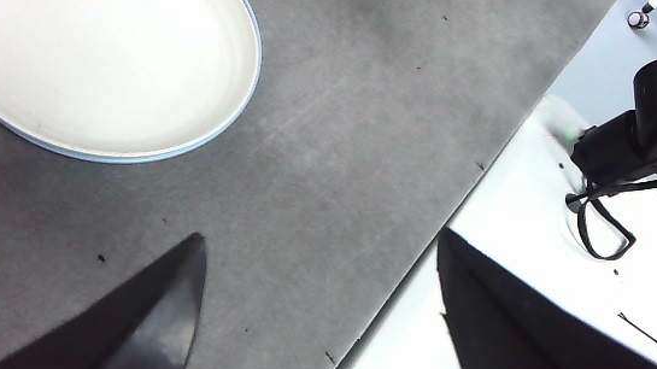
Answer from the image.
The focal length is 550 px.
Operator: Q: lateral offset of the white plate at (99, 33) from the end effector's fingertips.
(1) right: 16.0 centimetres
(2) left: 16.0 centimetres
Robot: (2)
